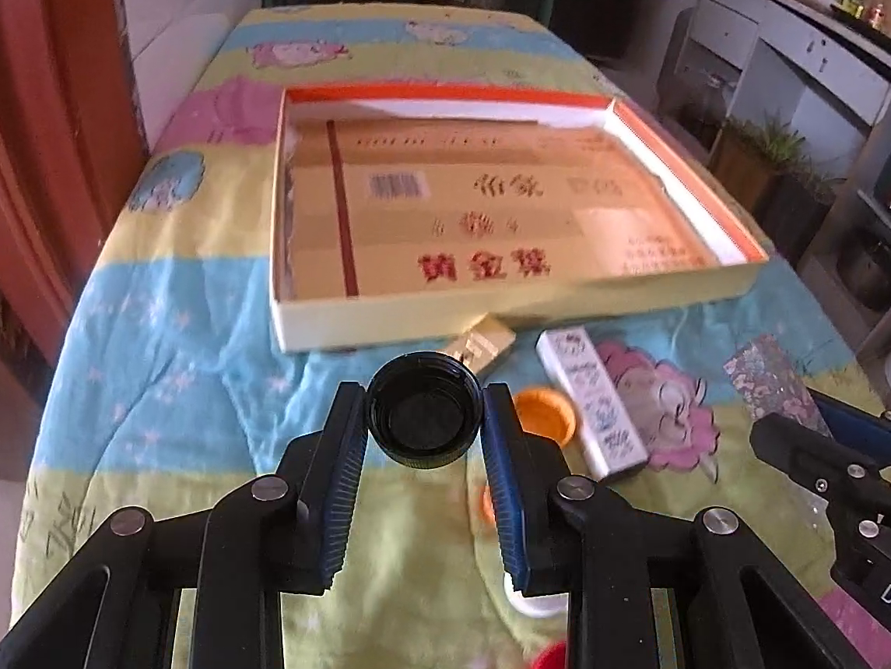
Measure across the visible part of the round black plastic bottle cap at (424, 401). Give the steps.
Actual size: about 3.1 cm
Endpoints: (424, 351), (424, 469)
Size in pixels = 469 - 351 = 118 px
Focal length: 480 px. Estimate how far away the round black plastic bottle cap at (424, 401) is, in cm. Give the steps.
Distance = focal length * actual size / size in pixels = 480 * 3.1 / 118 = 12.6 cm
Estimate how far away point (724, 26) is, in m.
1.218
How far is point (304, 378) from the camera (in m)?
0.205
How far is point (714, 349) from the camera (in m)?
0.242
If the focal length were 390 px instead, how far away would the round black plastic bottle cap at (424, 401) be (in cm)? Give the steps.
Distance = focal length * actual size / size in pixels = 390 * 3.1 / 118 = 10.2 cm
